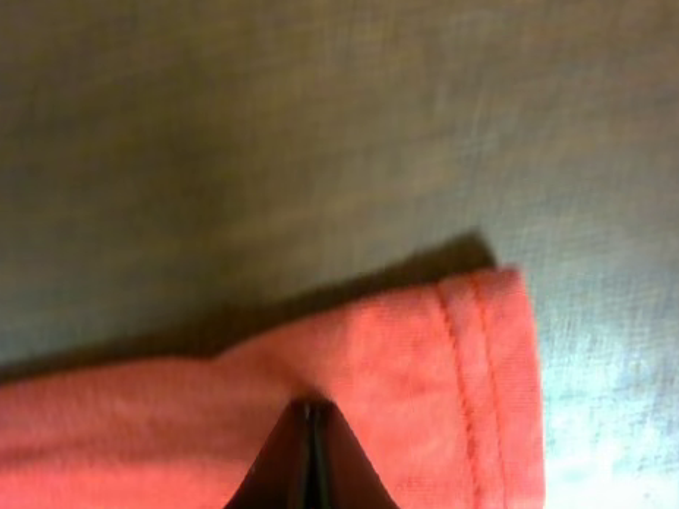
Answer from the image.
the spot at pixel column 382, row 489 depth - 6 centimeters.
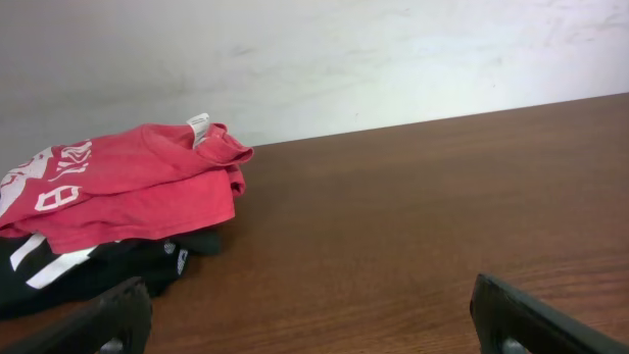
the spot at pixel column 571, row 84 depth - 64 centimeters.
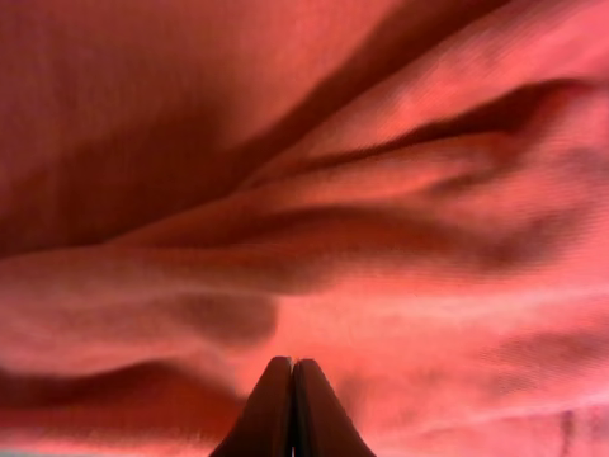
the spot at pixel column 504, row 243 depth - 10 centimeters.
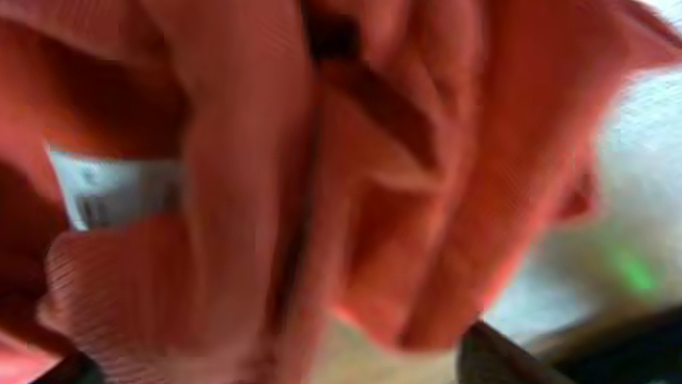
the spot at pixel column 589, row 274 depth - 25 centimeters.
